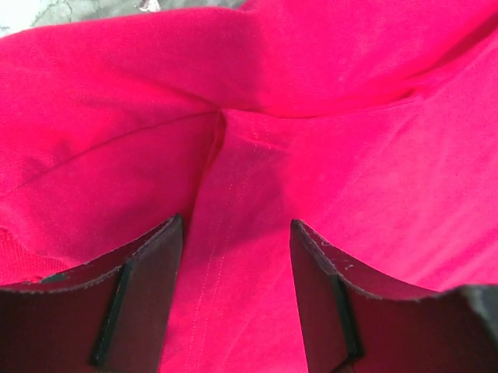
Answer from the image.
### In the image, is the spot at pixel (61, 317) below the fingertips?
Yes

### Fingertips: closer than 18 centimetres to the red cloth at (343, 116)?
Yes

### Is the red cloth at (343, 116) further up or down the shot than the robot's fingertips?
Up

